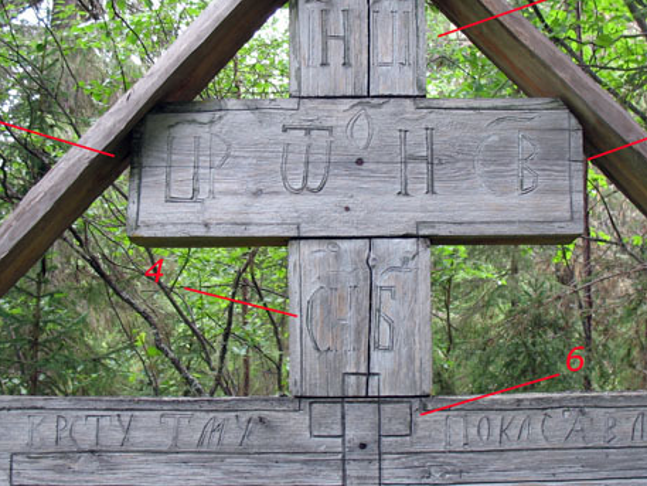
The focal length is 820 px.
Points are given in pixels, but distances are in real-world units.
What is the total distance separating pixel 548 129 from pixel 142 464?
1456 millimetres

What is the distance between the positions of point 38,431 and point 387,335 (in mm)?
977

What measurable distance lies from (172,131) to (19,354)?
3.31 m

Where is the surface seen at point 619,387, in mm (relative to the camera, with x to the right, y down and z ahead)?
(2846, 1389, 7756)

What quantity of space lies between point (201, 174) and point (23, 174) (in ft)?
12.7

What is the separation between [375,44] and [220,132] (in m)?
0.51

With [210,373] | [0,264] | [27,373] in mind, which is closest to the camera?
[0,264]

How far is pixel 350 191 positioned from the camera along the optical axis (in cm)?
227

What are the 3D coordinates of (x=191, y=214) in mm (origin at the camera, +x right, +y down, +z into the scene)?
(-356, -77, 2264)

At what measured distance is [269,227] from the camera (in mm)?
2257

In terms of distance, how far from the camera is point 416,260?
225 centimetres

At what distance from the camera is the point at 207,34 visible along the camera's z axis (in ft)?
7.29

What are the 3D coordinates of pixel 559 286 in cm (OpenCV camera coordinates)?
(209, 39, 718)

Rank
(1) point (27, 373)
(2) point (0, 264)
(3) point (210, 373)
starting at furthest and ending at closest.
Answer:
1. (3) point (210, 373)
2. (1) point (27, 373)
3. (2) point (0, 264)

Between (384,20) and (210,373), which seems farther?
(210,373)

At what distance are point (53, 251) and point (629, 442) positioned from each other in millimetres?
4901

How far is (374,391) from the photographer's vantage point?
2239 millimetres

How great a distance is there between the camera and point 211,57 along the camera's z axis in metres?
2.45

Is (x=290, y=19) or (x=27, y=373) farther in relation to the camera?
(x=27, y=373)

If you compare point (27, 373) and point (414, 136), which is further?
point (27, 373)

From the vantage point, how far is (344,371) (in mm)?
2240

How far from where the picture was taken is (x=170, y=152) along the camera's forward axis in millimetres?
2301

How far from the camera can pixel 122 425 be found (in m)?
2.27
